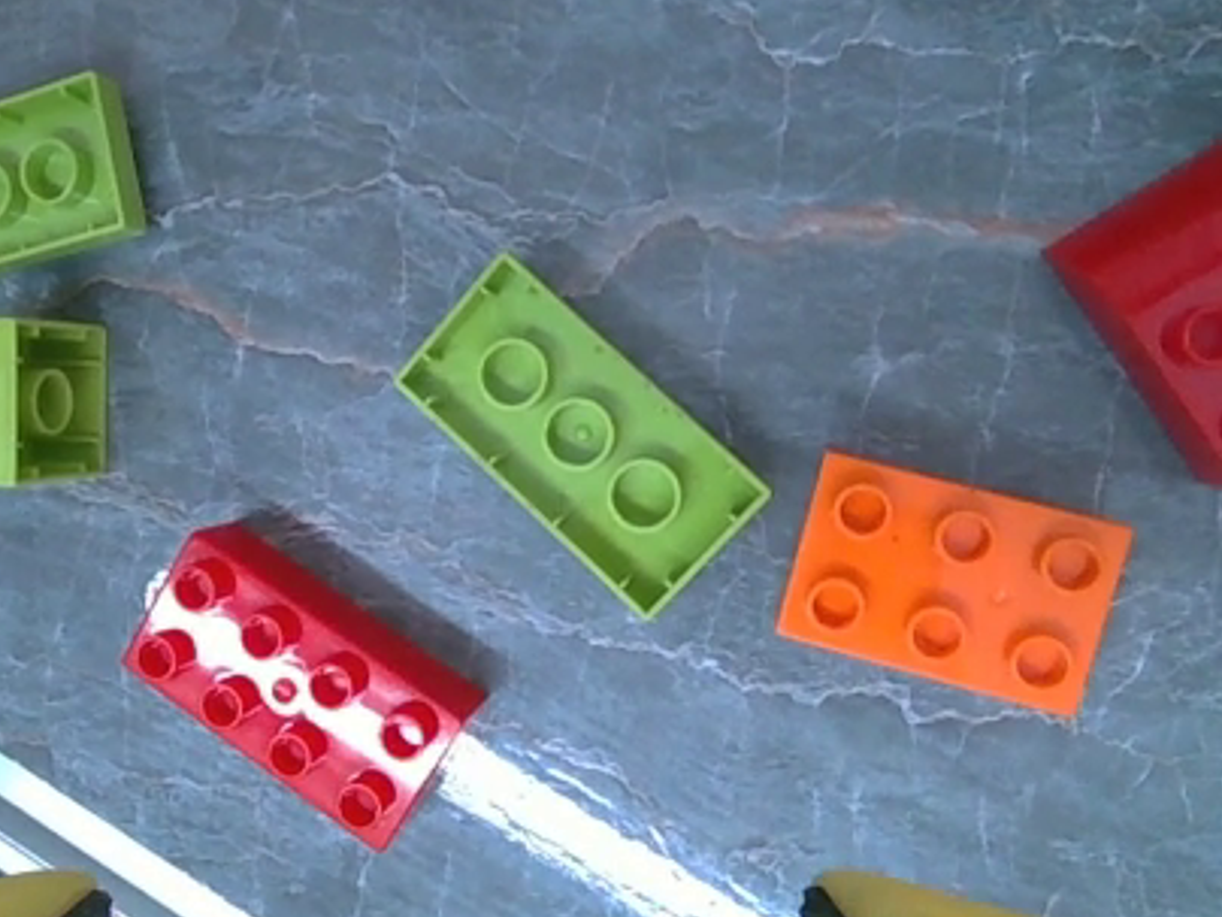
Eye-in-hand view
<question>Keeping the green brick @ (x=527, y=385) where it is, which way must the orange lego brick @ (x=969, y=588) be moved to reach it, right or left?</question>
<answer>Left</answer>
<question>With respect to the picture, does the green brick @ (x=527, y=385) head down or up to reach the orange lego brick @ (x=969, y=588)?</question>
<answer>Down</answer>
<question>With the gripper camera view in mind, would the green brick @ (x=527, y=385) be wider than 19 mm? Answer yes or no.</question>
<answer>Yes</answer>
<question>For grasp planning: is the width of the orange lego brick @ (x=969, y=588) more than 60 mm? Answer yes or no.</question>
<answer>No</answer>
